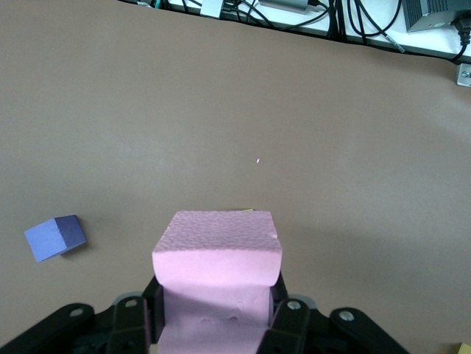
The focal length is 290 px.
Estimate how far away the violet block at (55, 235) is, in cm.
50.2
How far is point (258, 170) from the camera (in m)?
0.540
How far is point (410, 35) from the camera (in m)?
0.546
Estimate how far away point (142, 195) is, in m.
0.547
